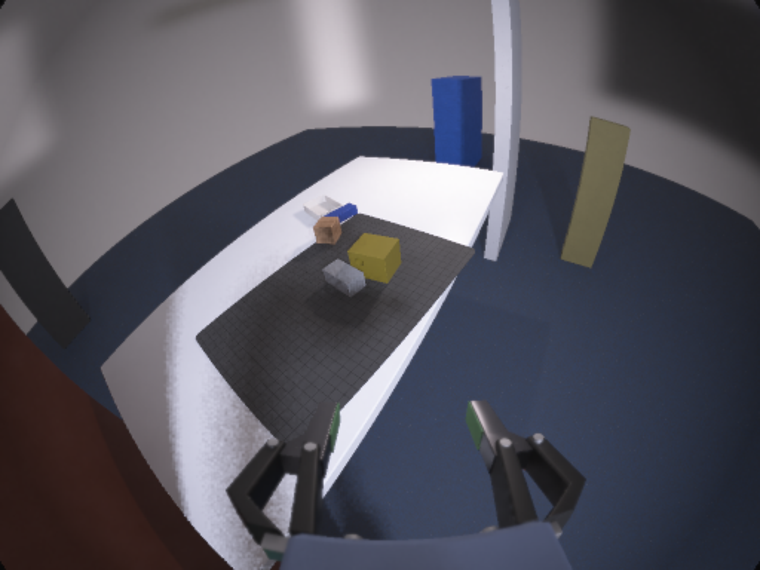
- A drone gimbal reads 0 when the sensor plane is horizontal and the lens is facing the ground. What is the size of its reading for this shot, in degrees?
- 48 deg
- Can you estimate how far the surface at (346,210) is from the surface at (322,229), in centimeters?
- 11.0 cm
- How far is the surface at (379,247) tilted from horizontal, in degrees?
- 0 deg
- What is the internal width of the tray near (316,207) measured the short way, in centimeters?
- 6.4 cm
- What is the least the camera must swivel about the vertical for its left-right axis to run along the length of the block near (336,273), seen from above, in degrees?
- 44 deg
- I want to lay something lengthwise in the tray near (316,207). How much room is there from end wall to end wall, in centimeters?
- 9.8 cm
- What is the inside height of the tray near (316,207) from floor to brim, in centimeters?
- 1.9 cm
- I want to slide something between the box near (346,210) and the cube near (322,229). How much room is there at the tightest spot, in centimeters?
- 2.6 cm
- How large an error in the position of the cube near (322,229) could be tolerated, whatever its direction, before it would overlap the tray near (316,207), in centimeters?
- 5.3 cm
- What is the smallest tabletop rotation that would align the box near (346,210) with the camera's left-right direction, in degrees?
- 44 deg
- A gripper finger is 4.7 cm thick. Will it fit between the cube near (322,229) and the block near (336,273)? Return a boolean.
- true
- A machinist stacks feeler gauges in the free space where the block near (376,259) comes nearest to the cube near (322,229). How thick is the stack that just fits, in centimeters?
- 8.7 cm
